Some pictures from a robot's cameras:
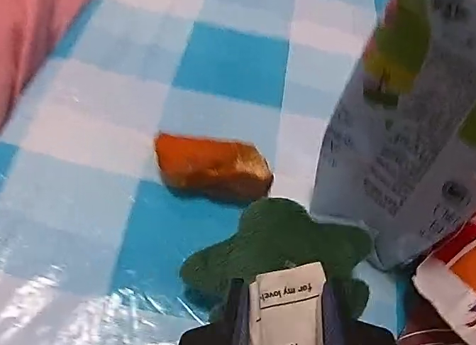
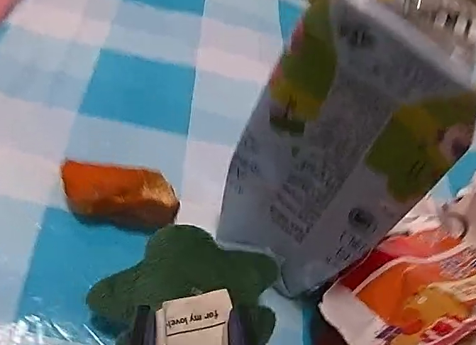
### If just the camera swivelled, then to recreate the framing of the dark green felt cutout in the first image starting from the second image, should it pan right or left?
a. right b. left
b. left

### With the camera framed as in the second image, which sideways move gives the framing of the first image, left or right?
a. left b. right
a. left

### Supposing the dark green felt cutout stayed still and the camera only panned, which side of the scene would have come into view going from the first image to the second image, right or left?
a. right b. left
a. right

